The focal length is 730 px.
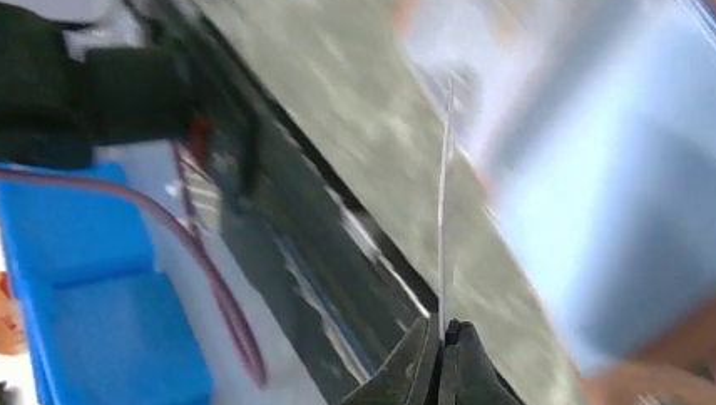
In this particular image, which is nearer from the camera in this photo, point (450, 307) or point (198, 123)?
point (450, 307)

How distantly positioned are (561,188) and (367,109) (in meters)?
0.13

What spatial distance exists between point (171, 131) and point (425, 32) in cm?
26.8

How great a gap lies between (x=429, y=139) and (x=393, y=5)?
0.05 m

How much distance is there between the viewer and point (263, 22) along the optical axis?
15.72 inches

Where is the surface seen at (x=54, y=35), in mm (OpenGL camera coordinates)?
(-171, 95, -453)

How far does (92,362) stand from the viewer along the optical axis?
0.61 meters

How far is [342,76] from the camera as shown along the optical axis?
33.0cm

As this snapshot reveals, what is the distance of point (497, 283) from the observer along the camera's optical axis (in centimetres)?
24.9

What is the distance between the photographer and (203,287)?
23.42 inches

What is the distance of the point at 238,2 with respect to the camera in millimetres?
429

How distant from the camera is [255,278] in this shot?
466mm

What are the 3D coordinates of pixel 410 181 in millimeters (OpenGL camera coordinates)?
(22, 8, -290)

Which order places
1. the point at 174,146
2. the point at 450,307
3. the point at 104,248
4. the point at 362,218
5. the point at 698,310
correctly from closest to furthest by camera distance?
the point at 698,310 → the point at 450,307 → the point at 362,218 → the point at 174,146 → the point at 104,248

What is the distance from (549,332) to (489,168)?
0.185 ft

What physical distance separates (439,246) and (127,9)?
39.3 cm

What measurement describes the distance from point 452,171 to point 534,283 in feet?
0.20

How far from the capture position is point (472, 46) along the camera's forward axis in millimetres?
227

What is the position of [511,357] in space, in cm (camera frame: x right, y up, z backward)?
(5.4, -5.4, -24.9)

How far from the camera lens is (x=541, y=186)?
20.6cm

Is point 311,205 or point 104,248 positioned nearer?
point 311,205

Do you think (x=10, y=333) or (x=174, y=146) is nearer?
(x=174, y=146)

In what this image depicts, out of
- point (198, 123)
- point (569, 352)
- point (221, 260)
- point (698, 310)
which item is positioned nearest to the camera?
point (698, 310)
